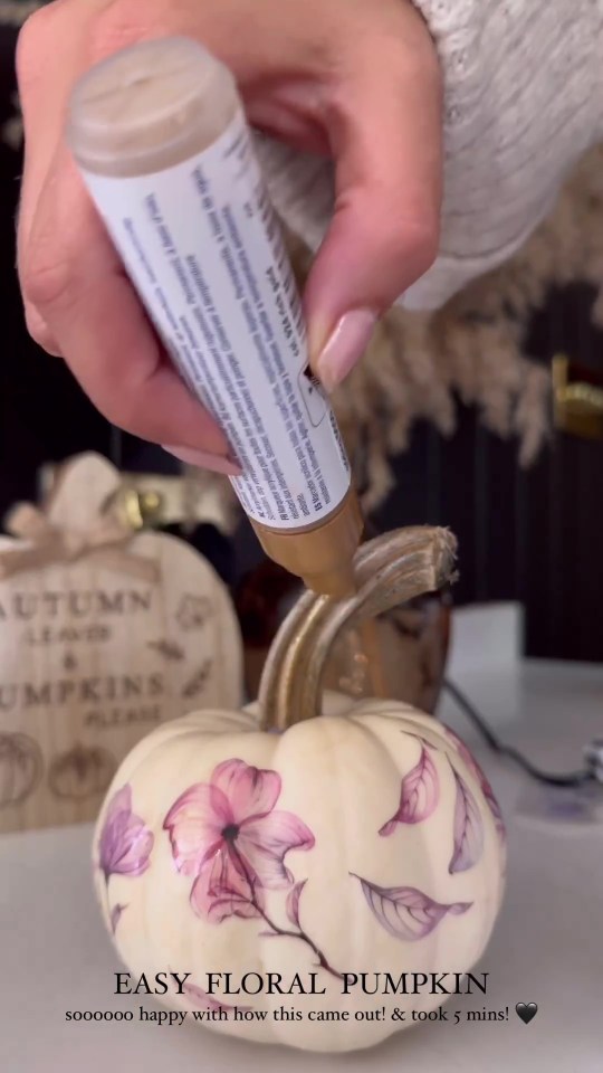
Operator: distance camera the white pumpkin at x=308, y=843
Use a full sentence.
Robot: In this image, the depth of the white pumpkin at x=308, y=843 is roughly 323 mm.
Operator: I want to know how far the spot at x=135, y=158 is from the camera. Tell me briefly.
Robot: The depth of the spot at x=135, y=158 is 246 mm.
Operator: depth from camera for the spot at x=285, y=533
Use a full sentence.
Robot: The spot at x=285, y=533 lies at roughly 311 mm from the camera.
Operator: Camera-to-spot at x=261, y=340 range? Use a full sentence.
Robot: Judging by eye, the spot at x=261, y=340 is 275 mm from the camera.
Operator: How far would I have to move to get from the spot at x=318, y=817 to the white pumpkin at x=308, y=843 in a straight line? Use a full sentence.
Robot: A straight line from the spot at x=318, y=817 to the white pumpkin at x=308, y=843 would be 7 mm long.
